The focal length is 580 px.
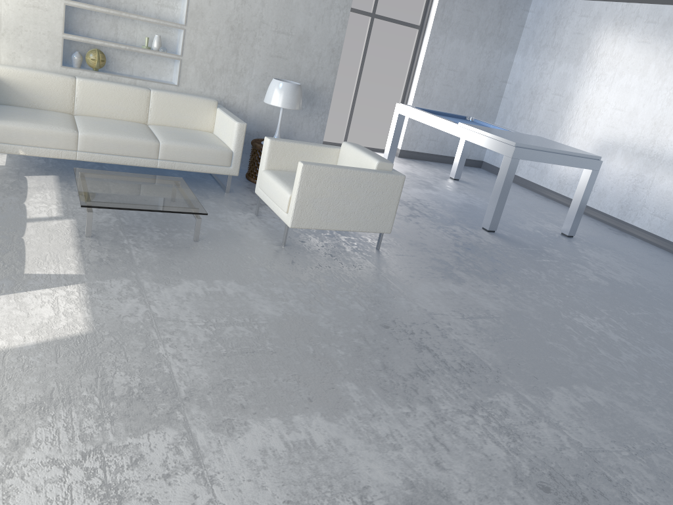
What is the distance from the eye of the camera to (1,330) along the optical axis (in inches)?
92.3

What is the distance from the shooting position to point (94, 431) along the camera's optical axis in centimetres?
193

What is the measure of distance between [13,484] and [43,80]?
3.66 meters

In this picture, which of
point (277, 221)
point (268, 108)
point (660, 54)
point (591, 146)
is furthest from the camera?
point (591, 146)

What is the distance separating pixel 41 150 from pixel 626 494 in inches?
159

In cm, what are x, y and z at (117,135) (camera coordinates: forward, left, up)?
(429, 161, 86)

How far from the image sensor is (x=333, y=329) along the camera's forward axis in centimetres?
298

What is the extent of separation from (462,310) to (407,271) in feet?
1.85

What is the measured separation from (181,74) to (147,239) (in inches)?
84.1

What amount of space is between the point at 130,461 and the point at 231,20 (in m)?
4.22

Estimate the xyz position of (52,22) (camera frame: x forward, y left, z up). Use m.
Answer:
(4.53, 2.21, 1.79)

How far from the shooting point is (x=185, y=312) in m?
2.81

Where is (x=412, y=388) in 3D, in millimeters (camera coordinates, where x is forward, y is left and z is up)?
(2612, -340, -608)

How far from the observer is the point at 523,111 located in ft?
27.4

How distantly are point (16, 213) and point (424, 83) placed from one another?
592cm

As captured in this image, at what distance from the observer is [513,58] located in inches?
335

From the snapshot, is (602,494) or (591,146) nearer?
(602,494)

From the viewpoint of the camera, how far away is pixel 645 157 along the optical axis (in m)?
6.67

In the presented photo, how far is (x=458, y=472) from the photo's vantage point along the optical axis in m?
2.14

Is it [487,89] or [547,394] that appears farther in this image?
[487,89]

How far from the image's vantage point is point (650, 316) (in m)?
4.24

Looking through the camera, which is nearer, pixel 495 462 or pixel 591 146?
pixel 495 462

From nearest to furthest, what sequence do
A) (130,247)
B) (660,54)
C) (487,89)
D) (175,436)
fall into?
1. (175,436)
2. (130,247)
3. (660,54)
4. (487,89)
